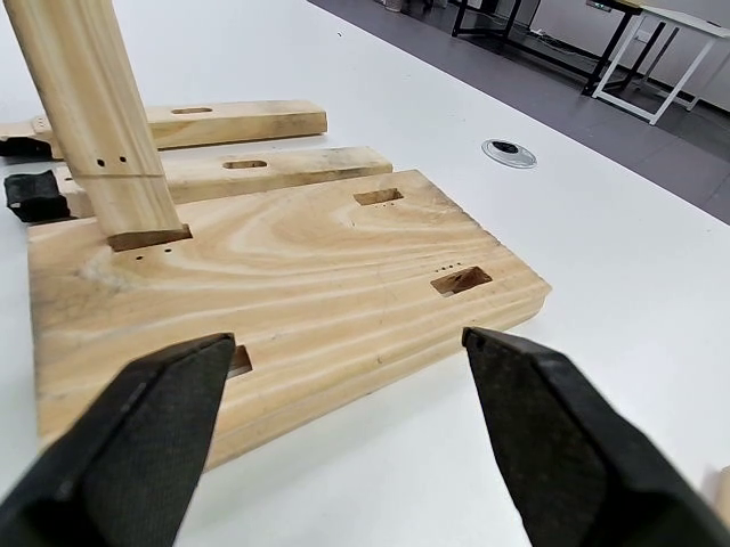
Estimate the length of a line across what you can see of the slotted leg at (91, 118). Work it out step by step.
Physical size ≈ 3.5 cm
Opposite edges: (53, 132), (141, 102)
Size in the image = √((141 − 53)² + (132 − 102)²) = 93 px
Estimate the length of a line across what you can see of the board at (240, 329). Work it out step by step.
Physical size ≈ 23.5 cm
Opposite edges: (35, 361), (545, 282)
Size in the image = √((545 − 35)² + (361 − 282)²) = 516 px
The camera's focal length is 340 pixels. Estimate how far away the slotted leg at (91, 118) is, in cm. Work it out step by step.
Depth = focal length × physical size ÷ size in the image = 340 × 3.5 ÷ 93 = 12.8 cm
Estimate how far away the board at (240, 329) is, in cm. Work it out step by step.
Depth = focal length × physical size ÷ size in the image = 340 × 23.5 ÷ 516 = 15.5 cm
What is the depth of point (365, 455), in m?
0.15
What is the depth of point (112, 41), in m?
0.12
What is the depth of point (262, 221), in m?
0.19
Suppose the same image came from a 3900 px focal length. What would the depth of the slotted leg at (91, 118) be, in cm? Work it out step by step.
Depth = focal length × physical size ÷ size in the image = 3900 × 3.5 ÷ 93 = 146.8 cm
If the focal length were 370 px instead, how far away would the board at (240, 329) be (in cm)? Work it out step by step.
Depth = focal length × physical size ÷ size in the image = 370 × 23.5 ÷ 516 = 16.9 cm
